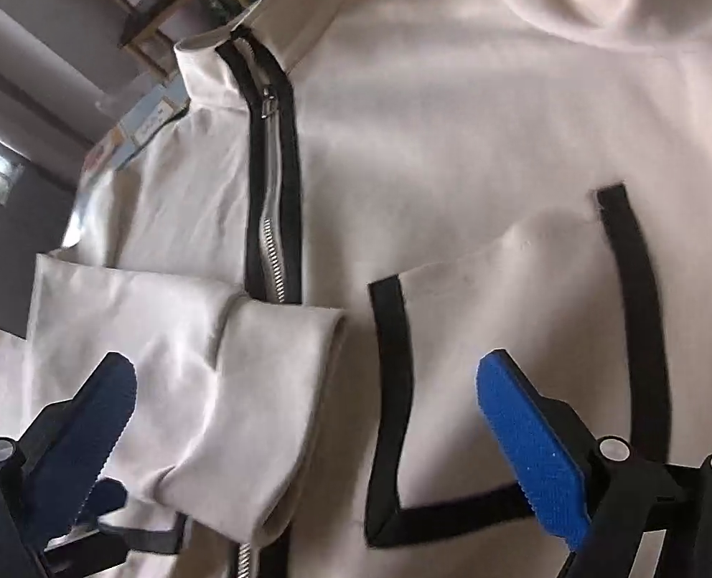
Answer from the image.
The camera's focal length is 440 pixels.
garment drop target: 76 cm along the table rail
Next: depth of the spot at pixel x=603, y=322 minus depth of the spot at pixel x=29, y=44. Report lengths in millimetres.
-930
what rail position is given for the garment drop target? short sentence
The drop target is at 76 cm along the table rail.
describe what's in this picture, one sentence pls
A gripper with blue-padded fingers is over a pale garment with dark trim and a metal zip, with a sleeve folded across its front.
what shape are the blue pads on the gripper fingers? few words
long with rounded tips
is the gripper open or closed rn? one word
Open
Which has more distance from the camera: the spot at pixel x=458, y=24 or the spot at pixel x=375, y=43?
spot at pixel x=375, y=43
